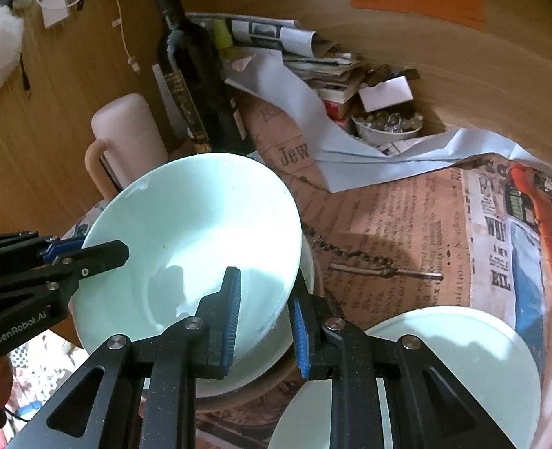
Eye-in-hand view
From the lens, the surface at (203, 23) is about 10 inches away.
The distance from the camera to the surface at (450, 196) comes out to 10 inches.
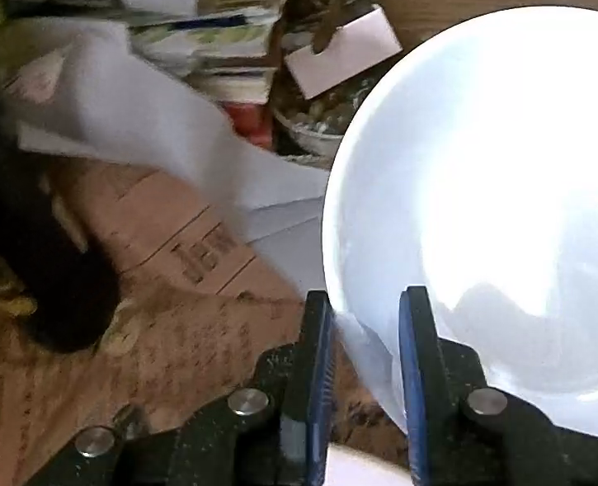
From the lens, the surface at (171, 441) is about 3 inches away.
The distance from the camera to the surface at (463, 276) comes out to 6 inches.
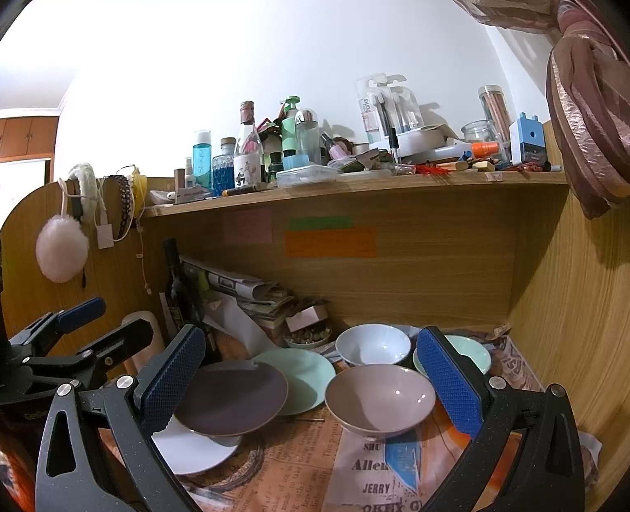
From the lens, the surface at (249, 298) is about 19 inches away.
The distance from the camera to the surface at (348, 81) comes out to 18 inches.
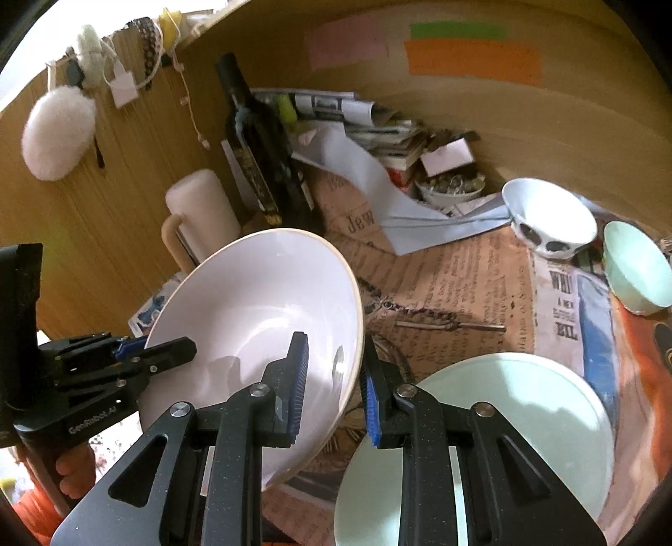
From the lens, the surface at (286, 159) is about 11 inches away.
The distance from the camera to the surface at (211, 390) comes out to 6 inches.
